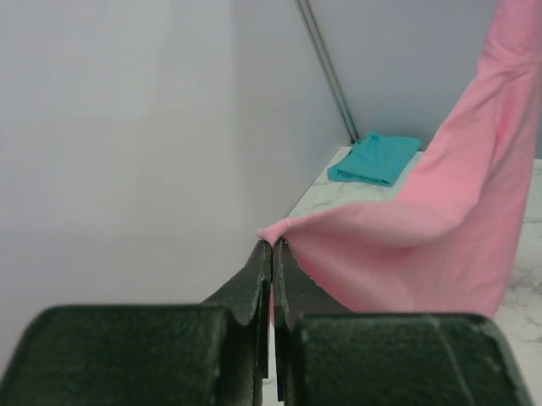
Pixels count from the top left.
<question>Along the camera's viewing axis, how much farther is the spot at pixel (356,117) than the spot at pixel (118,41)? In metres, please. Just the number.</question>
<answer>0.494</answer>
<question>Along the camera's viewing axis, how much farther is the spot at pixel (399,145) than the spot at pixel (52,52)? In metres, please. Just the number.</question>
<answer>0.436</answer>
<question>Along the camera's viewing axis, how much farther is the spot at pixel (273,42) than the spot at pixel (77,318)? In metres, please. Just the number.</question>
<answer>0.871</answer>
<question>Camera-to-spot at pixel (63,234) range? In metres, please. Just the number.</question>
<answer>0.640</answer>
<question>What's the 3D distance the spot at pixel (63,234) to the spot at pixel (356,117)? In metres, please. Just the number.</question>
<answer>0.924</answer>
